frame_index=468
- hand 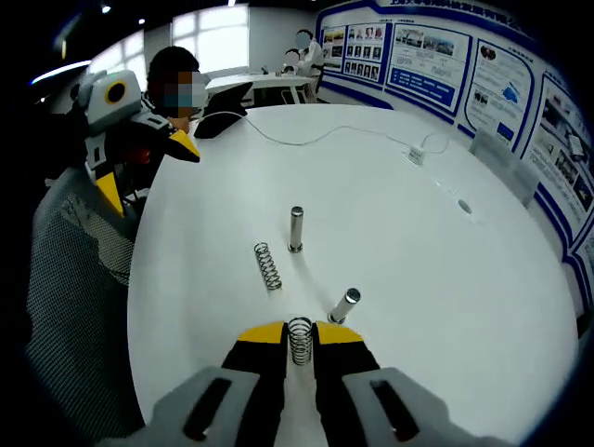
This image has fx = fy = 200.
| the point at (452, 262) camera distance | 0.215 m |
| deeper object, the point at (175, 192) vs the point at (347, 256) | The point at (175, 192) |
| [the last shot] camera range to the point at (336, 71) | 2.807 m |
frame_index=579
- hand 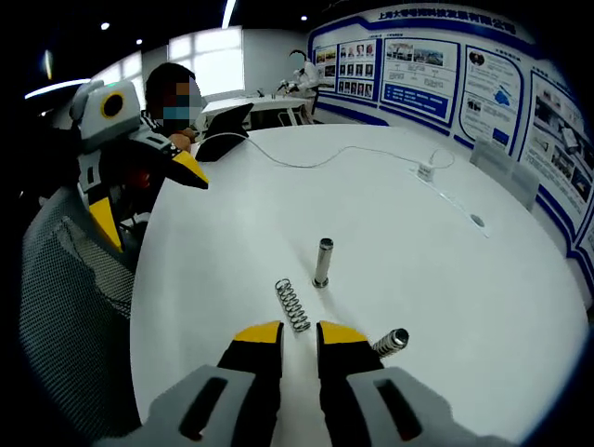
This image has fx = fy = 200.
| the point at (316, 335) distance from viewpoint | 0.155 m |
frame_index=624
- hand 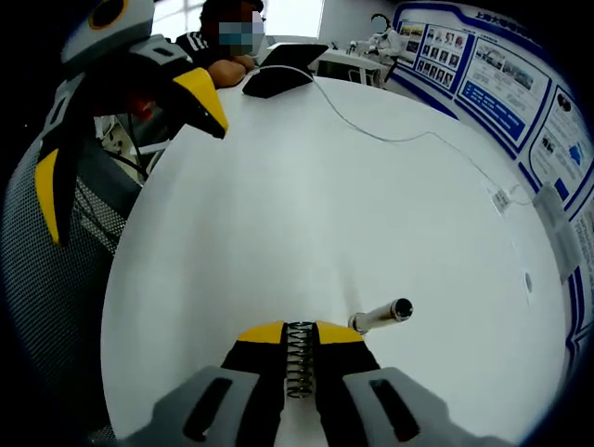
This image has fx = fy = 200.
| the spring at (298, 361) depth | 0.091 m |
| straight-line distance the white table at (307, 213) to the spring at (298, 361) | 0.119 m |
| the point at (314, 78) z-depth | 0.455 m |
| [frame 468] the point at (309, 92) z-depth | 1.948 m |
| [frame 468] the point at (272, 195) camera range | 0.282 m |
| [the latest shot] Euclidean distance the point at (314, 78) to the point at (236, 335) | 0.626 m |
